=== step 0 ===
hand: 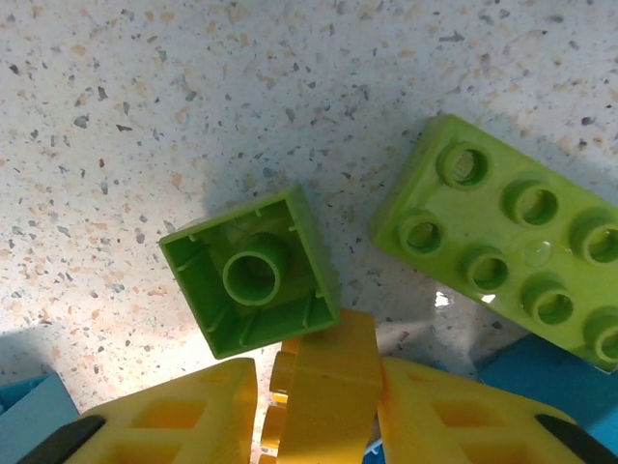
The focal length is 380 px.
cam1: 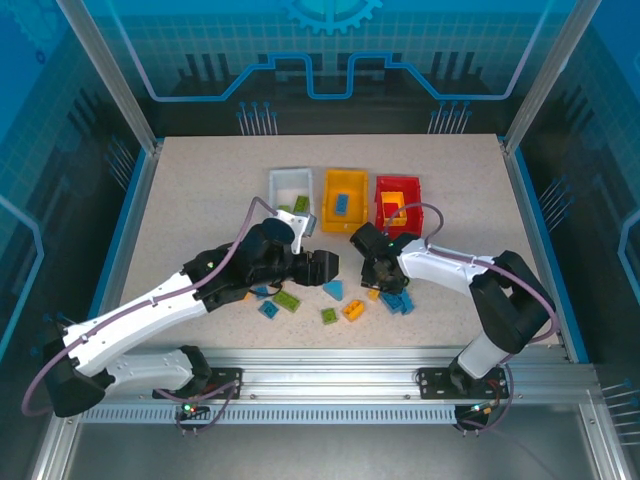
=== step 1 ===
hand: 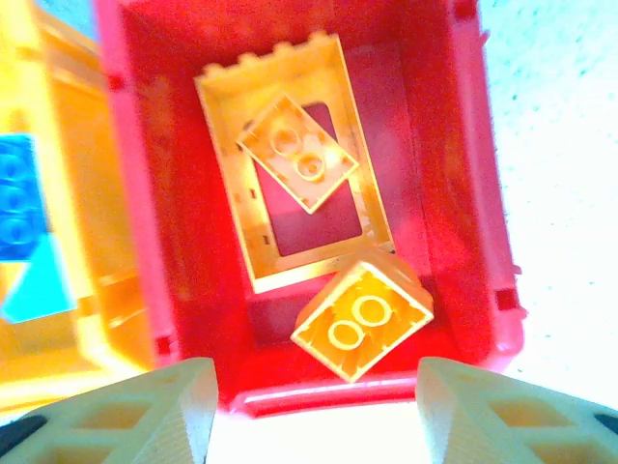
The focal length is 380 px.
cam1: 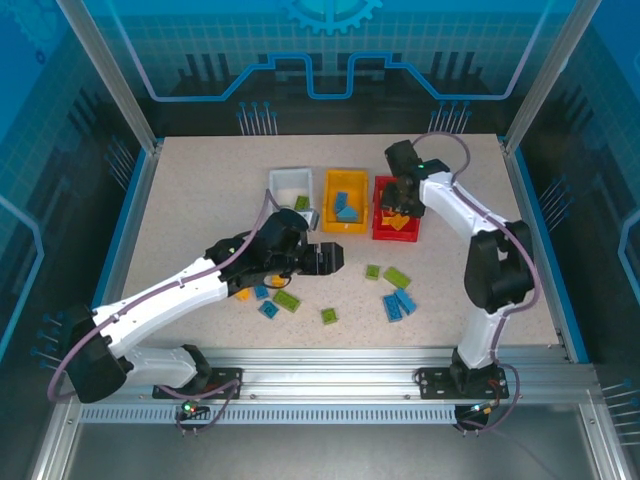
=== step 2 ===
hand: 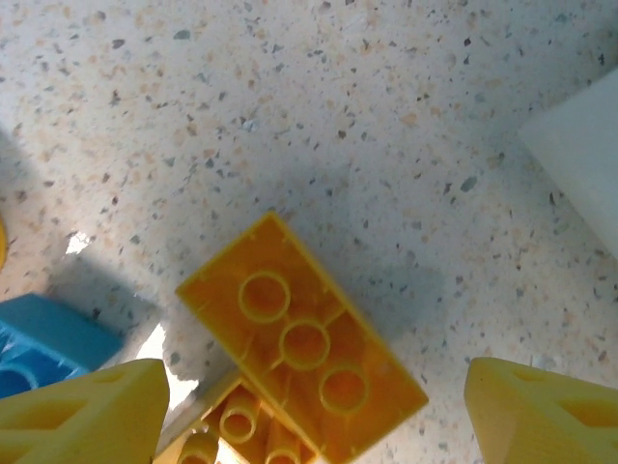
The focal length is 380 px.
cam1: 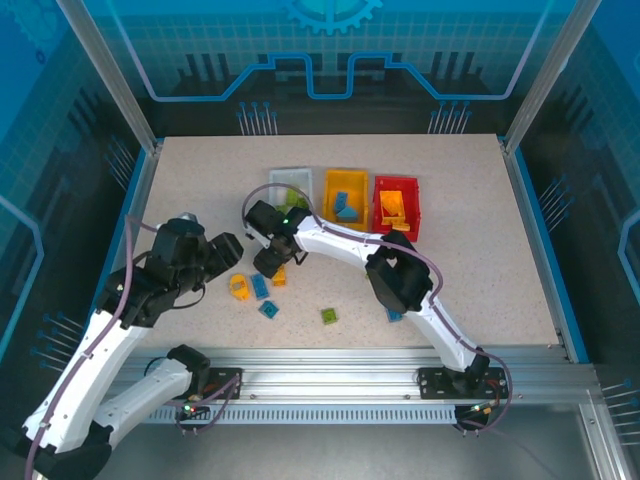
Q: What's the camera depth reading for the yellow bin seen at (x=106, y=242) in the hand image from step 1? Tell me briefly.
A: Roughly 14.1 centimeters.
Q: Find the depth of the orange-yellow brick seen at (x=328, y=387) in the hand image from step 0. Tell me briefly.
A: Roughly 8.0 centimeters.
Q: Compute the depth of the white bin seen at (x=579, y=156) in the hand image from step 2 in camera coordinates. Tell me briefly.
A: About 8.1 centimeters from the camera.
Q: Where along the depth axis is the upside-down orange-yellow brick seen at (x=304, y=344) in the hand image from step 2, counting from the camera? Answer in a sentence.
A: Its depth is about 9.9 centimeters.
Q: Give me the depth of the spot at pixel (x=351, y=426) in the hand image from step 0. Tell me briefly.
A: Roughly 8.3 centimeters from the viewpoint.
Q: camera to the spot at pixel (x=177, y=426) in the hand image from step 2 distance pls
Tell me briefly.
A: About 11.3 centimeters from the camera.
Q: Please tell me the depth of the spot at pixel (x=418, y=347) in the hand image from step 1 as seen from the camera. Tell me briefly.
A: 16.9 centimeters or so.
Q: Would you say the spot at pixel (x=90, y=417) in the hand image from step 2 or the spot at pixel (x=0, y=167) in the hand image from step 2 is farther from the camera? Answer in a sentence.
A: That's the spot at pixel (x=0, y=167) in the hand image from step 2.
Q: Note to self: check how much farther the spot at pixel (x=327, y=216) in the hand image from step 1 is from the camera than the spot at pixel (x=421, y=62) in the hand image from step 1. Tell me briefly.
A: Roughly 4.5 centimeters farther from the camera.
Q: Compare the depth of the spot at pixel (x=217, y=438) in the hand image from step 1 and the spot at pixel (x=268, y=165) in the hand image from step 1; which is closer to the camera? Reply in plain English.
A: The spot at pixel (x=268, y=165) in the hand image from step 1, by the look of it.
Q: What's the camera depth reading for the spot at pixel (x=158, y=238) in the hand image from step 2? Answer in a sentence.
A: I'd say 11.4 centimeters.
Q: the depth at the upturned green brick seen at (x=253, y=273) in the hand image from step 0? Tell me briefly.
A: Roughly 9.8 centimeters from the viewpoint.
